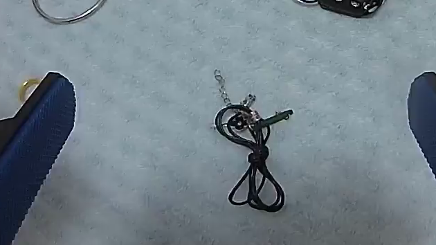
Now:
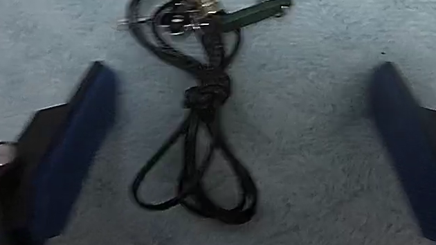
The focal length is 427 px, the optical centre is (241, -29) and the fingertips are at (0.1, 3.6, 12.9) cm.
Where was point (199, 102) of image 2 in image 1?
[255, 159]
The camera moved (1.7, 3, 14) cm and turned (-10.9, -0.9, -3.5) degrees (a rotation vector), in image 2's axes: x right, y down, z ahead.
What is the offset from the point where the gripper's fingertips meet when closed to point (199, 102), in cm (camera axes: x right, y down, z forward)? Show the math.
Match in image 1: (255, 159)
Lens distortion: large, but it mostly cancels out here
With the camera's turn undone = (255, 159) rotated by (10.9, 0.9, 3.5) degrees = (252, 69)
Parallax in x = 252 - 199 = 53 px
Pixels from centre = 252 - 241 = 11 px
Depth = (focal length × move right - pixels from centre × move ahead) / parallax = (427 × 1.7 - 11 × 14) / 53 = (725.9 - 154) / 53 = 571.9 / 53 = 10.8 cm
Right of the camera = (x - centre x) × depth / focal length = (199 - 241) × 10.8 / 427 = -1.1 cm
Down from the camera = (y - centre y) × depth / focal length = (102 - (-29)) × 10.8 / 427 = 3.3 cm
Offset = (right, down, depth) - fingertips = (-1.1, 3.3, 10.8) - (0.1, 3.6, 12.9) = (-1.2, -0.3, -2.1) cm
Is that point where the fingertips would close? yes
